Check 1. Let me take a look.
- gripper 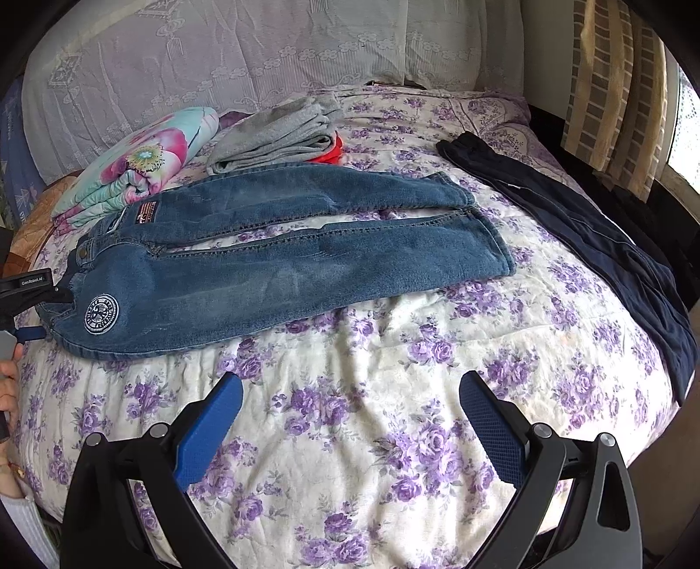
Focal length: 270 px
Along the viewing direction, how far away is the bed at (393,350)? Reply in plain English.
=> About 20.7 centimetres from the camera.
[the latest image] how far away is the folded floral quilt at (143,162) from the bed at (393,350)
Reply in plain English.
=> They're about 55.9 centimetres apart.
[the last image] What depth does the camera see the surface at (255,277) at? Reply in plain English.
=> I'd say 25.1 centimetres.
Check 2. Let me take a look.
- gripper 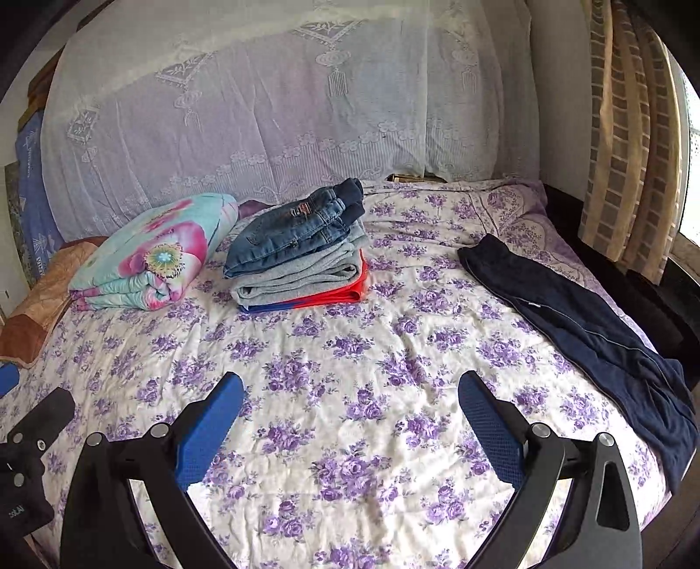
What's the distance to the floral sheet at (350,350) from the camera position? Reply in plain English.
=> The depth is 37.6 centimetres.
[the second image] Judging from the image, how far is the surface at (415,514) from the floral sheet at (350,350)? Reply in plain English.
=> I get 23.6 centimetres.
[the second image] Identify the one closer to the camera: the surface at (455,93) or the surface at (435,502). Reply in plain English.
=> The surface at (435,502) is closer to the camera.
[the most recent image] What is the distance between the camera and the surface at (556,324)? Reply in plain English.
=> 38.1 centimetres or so.
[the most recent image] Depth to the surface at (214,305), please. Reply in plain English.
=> Close to 47.2 centimetres.
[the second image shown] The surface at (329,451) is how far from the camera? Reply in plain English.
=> About 25.7 centimetres from the camera.
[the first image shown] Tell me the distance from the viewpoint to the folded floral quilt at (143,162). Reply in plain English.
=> Estimated at 36.0 centimetres.
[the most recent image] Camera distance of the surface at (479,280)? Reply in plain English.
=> Roughly 51.3 centimetres.
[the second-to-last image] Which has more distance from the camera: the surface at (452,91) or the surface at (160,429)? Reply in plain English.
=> My answer is the surface at (452,91).
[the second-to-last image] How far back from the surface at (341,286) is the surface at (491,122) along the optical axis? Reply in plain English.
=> Roughly 32.8 centimetres farther from the camera.
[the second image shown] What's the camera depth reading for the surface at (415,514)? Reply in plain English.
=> I'd estimate 18.9 centimetres.
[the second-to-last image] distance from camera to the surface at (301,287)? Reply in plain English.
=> Somewhere near 24.0 centimetres.
